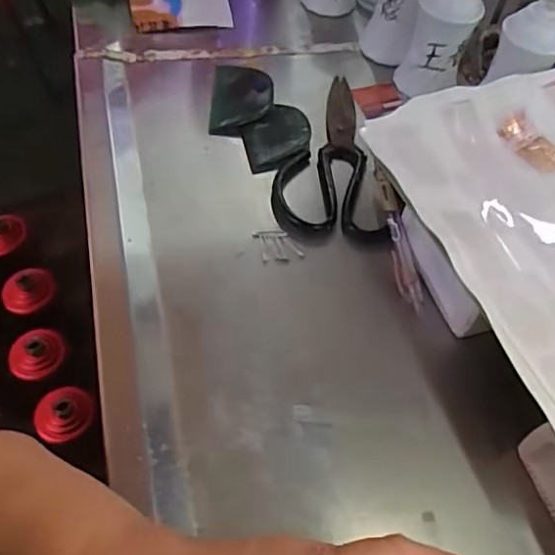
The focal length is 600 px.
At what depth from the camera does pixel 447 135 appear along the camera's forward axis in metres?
0.455

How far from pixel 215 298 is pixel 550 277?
0.731 feet

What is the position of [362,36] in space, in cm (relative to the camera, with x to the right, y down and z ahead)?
(8.4, -23.6, 59.4)

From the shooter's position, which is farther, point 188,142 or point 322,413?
point 188,142

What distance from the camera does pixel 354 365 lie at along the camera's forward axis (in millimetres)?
400

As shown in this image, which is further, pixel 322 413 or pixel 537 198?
pixel 537 198

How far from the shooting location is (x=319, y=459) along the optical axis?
358mm

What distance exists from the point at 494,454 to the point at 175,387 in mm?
215

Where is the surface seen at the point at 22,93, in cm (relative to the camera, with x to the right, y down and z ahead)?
(-58.6, -42.1, 138.4)

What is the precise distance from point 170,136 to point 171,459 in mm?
279

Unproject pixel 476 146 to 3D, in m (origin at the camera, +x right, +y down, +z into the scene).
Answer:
(0.151, -0.099, 0.457)

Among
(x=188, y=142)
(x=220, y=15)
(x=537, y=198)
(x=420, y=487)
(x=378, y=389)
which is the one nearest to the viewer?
(x=420, y=487)

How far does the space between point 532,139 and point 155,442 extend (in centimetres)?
35.7

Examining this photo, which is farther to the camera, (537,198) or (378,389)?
(537,198)

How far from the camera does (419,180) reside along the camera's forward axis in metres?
0.423

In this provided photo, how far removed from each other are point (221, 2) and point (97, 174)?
0.845 ft

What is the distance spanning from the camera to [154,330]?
1.328ft

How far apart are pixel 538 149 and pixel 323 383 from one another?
0.825 ft

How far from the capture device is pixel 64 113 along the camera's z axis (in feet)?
4.452

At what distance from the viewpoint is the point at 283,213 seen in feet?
1.539

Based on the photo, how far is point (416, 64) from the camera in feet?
1.803

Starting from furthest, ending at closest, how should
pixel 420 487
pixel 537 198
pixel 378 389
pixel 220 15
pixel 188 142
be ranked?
1. pixel 220 15
2. pixel 188 142
3. pixel 537 198
4. pixel 378 389
5. pixel 420 487

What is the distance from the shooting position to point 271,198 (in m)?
0.478
